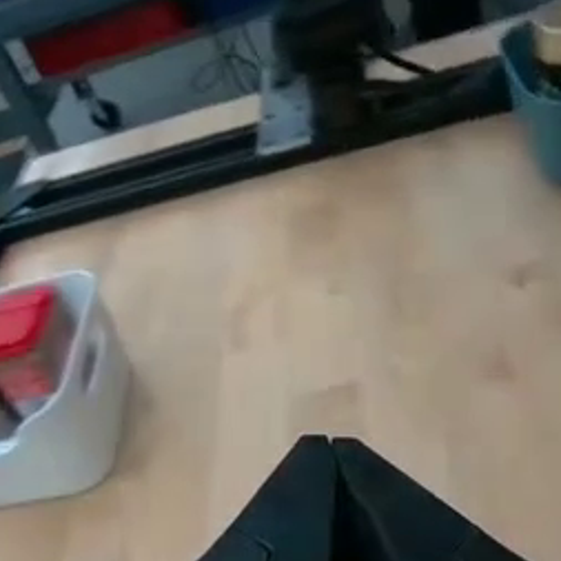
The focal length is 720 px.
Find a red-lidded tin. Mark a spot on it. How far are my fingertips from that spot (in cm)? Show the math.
Where the fingertips would meet: pixel (329, 480), depth ≈ 11.0 cm
Red-lidded tin: pixel (27, 333), depth ≈ 46.4 cm
Forward = object depth − fingertip depth = 46.4 − 11.0 = 35.4 cm
Right of the fingertips ≈ -16.2 cm
Down from the fingertips ≈ -3.3 cm
Straight-line distance = √(forward² + right² + down²) = √(35.4² + (-16.2)² + (-3.3)²) = 39.1 cm
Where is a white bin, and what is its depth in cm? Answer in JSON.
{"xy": [38, 466], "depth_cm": 44.2}
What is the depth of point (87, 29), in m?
2.359
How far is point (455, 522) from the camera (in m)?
0.076
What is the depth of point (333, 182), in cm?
63.9
